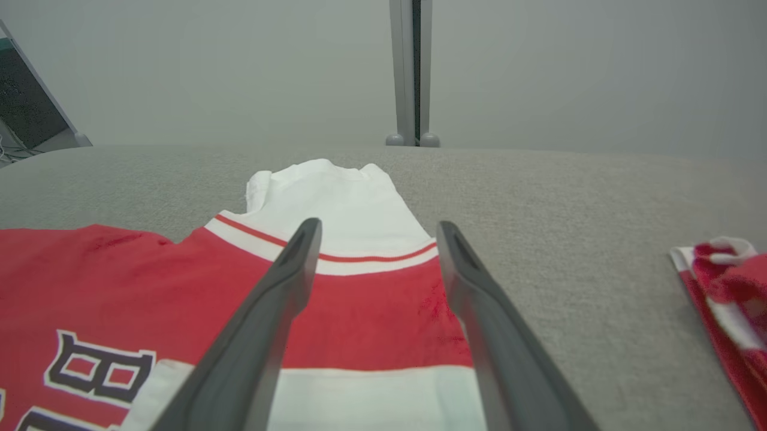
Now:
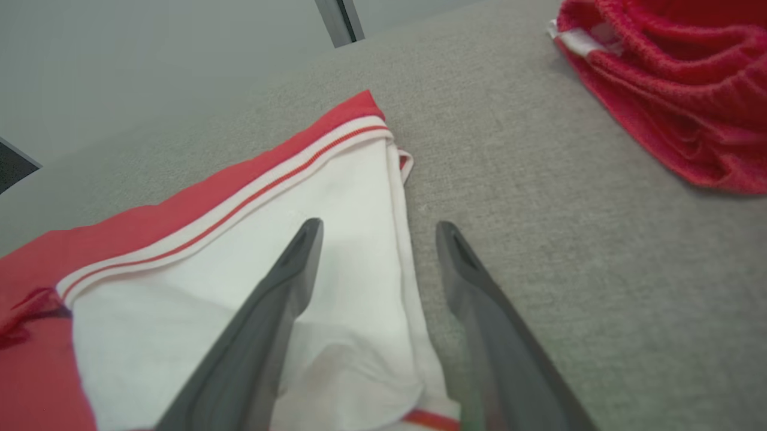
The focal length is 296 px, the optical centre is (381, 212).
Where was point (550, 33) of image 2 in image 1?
[675, 261]
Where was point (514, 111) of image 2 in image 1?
[640, 378]
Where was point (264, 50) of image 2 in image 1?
[331, 105]
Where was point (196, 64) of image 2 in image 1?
[261, 96]
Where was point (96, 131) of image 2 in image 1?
[142, 120]
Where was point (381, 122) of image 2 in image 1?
hidden
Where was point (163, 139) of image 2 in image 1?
[205, 196]
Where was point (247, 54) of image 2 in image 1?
[313, 103]
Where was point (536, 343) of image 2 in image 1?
on the gripper
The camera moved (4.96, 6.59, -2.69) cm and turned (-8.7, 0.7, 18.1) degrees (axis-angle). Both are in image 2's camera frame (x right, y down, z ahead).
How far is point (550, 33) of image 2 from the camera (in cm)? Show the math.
In image 1: (675, 261)
Lens distortion: too large to triangulate
Estimated depth ≈ 18.3 cm
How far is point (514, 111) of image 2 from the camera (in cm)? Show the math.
In image 1: (640, 378)
Lens distortion: too large to triangulate
Estimated depth ≈ 14.9 cm
